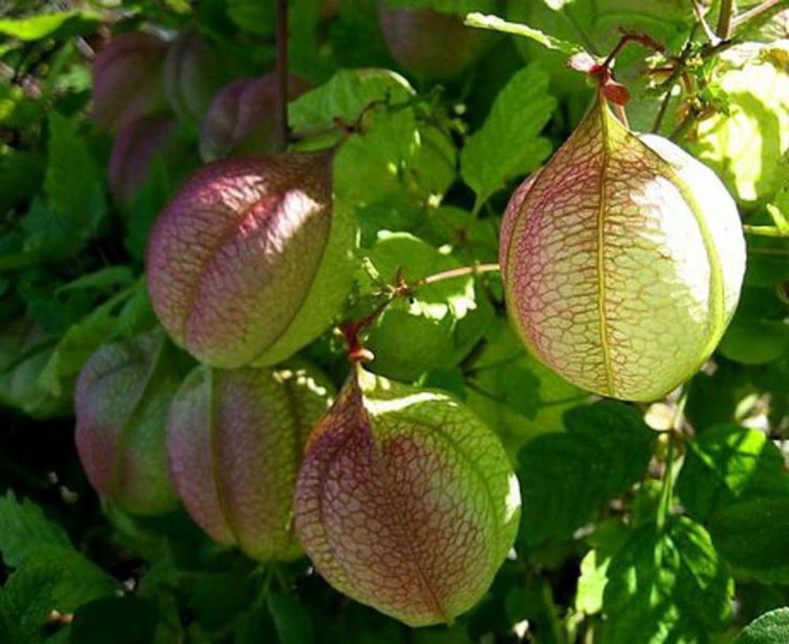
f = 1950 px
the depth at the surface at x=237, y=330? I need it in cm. 26.6 centimetres
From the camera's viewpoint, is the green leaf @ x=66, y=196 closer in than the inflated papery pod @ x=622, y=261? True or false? false
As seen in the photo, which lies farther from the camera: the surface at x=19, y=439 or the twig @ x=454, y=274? the surface at x=19, y=439
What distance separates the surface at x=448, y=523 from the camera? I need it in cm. 24.2 centimetres
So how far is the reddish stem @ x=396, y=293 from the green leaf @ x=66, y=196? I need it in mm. 122 millimetres
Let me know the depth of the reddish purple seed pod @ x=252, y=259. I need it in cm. 26.3 centimetres
